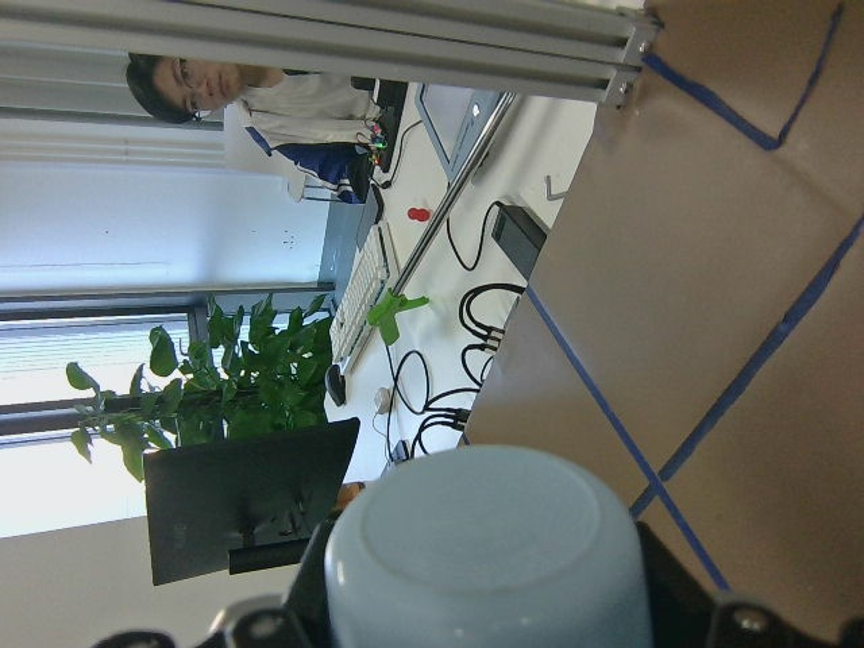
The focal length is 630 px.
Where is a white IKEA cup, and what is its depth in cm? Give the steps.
Location: (481, 546)
Edge pixels: (328, 546), (639, 546)
Size in pixels = 639 - 328 = 311 px
True size: about 5.7 cm
Distance from the camera = focal length * true size / size in pixels = 630 * 5.7 / 311 = 11.5 cm
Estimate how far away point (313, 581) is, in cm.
12.4
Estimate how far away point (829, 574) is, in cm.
36.8
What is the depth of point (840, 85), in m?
0.346
